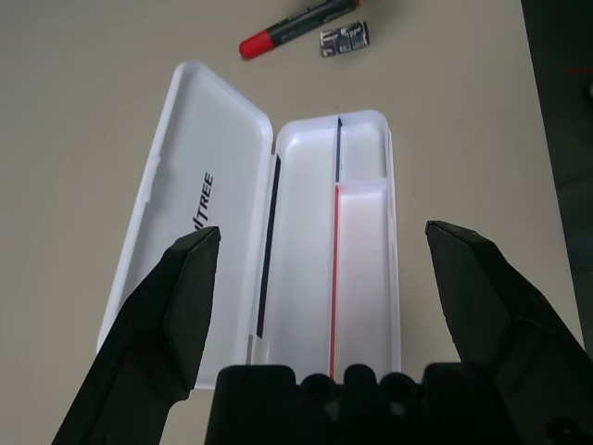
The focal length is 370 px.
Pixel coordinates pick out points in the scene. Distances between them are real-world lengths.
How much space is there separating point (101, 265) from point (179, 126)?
0.15 m

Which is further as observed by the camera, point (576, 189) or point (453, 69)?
point (576, 189)

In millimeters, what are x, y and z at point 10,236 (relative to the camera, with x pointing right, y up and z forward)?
(-271, -12, 344)

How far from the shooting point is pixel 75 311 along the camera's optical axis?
28.6cm

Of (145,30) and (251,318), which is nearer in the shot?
(251,318)

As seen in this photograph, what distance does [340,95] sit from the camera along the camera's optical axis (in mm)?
311

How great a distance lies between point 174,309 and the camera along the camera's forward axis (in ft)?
0.27

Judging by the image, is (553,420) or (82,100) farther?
(82,100)

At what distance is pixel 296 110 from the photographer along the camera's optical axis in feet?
1.04

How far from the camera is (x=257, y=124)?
0.28 m

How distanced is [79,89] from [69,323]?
0.28m

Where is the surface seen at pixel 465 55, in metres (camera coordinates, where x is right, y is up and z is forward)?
(0.136, 0.136, 0.291)

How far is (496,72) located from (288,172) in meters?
0.18

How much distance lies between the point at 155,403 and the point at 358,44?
0.33 metres

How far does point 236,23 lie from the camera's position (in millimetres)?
392

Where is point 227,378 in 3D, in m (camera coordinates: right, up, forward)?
(-0.012, -0.028, 0.066)

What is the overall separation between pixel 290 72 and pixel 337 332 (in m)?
0.24

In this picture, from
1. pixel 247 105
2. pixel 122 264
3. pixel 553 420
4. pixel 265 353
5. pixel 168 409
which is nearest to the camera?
pixel 553 420

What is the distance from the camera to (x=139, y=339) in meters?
0.07

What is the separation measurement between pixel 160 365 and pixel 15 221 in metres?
0.36

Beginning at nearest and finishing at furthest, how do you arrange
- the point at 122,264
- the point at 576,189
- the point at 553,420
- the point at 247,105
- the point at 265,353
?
the point at 553,420 → the point at 122,264 → the point at 265,353 → the point at 247,105 → the point at 576,189

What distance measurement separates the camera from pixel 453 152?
257 millimetres

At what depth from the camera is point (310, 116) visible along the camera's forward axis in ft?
1.02
